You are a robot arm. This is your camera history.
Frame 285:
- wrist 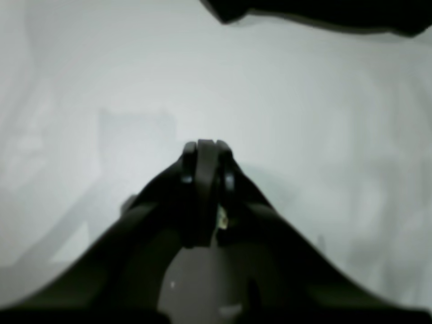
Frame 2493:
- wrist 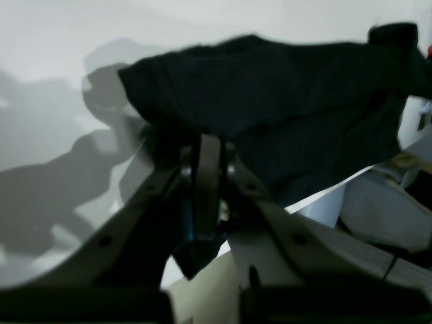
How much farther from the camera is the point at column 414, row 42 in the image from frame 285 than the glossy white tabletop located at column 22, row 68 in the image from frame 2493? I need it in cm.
5.0
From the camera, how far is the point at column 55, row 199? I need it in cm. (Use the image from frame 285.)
11.1
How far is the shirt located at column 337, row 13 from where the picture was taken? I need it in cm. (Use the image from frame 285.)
14.3
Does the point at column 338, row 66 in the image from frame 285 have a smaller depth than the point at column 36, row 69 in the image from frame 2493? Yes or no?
no
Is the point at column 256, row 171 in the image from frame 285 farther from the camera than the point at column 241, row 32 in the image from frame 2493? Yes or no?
no
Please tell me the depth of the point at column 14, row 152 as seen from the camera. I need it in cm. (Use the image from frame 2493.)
11.0
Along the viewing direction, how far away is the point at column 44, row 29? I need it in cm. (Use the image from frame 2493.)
10.5
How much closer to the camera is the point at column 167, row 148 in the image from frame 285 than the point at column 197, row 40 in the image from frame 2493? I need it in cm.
3.9
